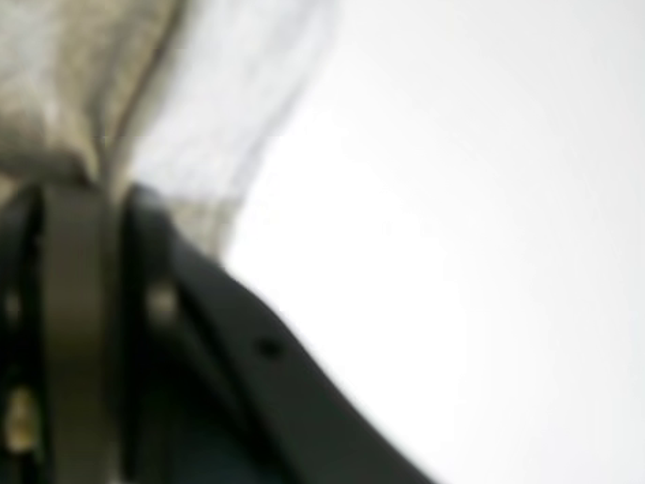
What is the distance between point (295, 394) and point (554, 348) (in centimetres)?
23.2

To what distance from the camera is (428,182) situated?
0.900 ft

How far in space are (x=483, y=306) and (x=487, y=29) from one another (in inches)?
3.90

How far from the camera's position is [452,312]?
273 mm

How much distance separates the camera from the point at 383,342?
0.841 feet

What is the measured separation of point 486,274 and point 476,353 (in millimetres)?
28

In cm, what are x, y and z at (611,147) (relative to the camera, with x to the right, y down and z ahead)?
(10.3, -3.4, 32.3)

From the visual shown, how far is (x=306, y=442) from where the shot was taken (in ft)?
0.237

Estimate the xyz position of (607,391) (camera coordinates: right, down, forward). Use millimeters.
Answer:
(98, 55, 306)

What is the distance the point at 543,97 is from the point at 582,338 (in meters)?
0.088

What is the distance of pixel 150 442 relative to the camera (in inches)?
3.77

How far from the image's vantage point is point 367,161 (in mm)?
262

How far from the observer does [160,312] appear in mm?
92

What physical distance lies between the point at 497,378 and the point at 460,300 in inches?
1.18

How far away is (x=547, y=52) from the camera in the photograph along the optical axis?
311mm

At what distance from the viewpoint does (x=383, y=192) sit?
264 mm

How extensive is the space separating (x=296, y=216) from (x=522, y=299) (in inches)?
3.66

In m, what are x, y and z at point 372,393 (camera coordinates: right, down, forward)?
(0.014, 0.049, 0.251)
